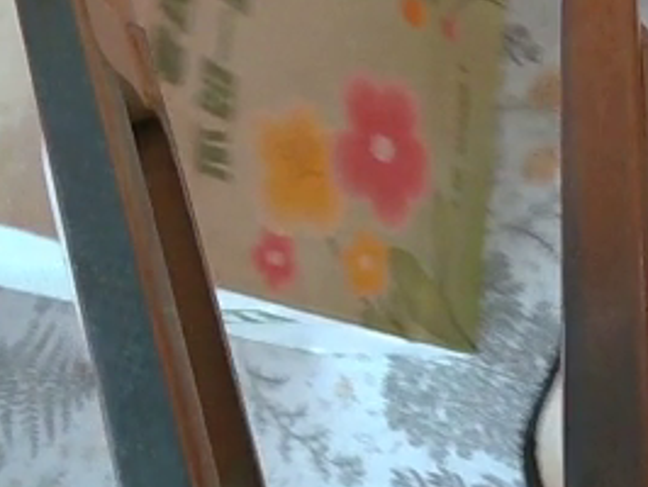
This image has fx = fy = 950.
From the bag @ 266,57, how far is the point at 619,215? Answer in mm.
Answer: They're about 298 mm apart.
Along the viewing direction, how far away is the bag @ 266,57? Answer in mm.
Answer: Close to 369 mm.
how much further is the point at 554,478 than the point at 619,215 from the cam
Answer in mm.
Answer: I'd say 328 mm.
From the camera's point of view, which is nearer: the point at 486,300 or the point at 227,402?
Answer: I'd say the point at 227,402.
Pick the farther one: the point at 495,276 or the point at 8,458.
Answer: It would be the point at 8,458.
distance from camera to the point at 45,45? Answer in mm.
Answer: That's 96 mm.
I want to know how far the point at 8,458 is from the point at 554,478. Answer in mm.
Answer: The distance is about 456 mm.
